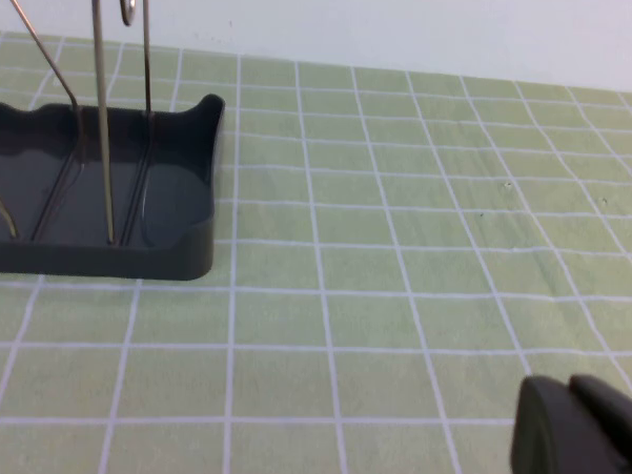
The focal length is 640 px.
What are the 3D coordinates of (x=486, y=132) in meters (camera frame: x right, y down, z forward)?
(0.131, -0.080, 0.497)

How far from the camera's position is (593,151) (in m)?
0.494

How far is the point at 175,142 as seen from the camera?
16.83 inches

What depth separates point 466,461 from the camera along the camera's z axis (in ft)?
0.902

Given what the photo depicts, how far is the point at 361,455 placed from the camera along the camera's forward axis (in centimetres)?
27.0

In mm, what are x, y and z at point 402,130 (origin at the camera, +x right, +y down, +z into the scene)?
(65, -80, 485)

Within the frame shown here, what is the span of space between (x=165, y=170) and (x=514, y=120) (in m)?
0.282

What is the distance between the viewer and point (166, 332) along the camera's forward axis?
307 mm

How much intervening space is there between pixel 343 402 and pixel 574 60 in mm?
415

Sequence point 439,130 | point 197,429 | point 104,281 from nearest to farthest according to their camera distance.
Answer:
1. point 197,429
2. point 104,281
3. point 439,130

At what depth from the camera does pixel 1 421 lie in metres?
0.260

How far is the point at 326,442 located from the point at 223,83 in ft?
1.069

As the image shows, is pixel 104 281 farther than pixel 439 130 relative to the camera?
No

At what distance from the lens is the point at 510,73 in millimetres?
569

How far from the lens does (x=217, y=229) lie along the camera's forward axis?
1.216ft

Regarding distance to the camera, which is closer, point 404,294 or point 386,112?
point 404,294

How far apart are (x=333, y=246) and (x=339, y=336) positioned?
7.0 centimetres

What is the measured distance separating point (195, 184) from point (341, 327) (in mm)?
143

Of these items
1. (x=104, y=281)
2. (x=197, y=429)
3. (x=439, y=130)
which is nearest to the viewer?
(x=197, y=429)

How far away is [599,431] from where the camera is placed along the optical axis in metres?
0.093

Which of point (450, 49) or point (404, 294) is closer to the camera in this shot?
point (404, 294)

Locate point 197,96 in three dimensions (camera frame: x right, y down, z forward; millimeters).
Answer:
(-90, -107, 489)

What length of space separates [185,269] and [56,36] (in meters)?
0.305
